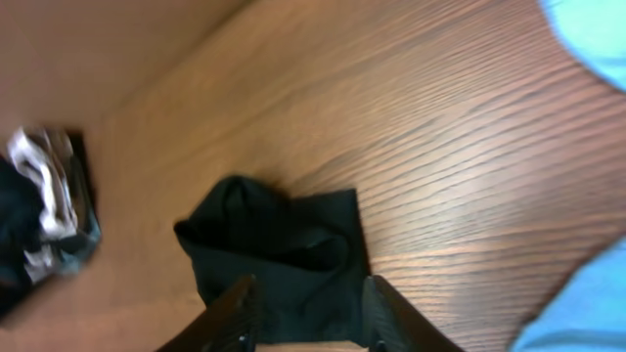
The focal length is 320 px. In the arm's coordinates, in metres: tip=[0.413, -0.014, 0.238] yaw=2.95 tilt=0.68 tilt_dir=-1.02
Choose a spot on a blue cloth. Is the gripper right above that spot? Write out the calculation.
Blue cloth: at (579, 326)
Spot straight below the gripper: (432, 222)
Offset right in the image: about 0.109 m
Offset up in the image: about -0.076 m
Image right, in the arm's axes = (cos(yaw), sin(yaw)) = (cos(2.95), sin(2.95)) = (-0.982, 0.190)
Image up, in the arm's axes = (-sin(yaw), cos(yaw)) = (-0.190, -0.982)
Move = offset right * image right + offset up * image up = 0.109 * (-0.982, 0.190) + (-0.076) * (-0.190, -0.982) = (-0.093, 0.095) m
Goal = tip + move = (0.413, -0.014) + (-0.093, 0.095) = (0.320, 0.081) m
Length of the move = sqrt((-0.093)^2 + 0.095^2) = 0.133 m
Lined up (within 0.02 m)? 0.133 >= 0.02, so no
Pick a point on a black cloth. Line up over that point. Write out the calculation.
Black cloth: at (261, 234)
Spot straight below the gripper: (432, 222)
Offset right in the image: about -0.184 m
Offset up in the image: about -0.019 m
Image right, in the arm's axes = (cos(yaw), sin(yaw)) = (cos(2.95), sin(2.95)) = (-0.982, 0.190)
Image up, in the arm's axes = (-sin(yaw), cos(yaw)) = (-0.190, -0.982)
Move = offset right * image right + offset up * image up = -0.184 * (-0.982, 0.190) + (-0.019) * (-0.190, -0.982) = (0.184, -0.016) m
Goal = tip + move = (0.413, -0.014) + (0.184, -0.016) = (0.597, -0.030) m
Length of the move = sqrt(0.184^2 + (-0.016)^2) = 0.185 m
Already lined up (within 0.02 m)? 0.185 >= 0.02, so no
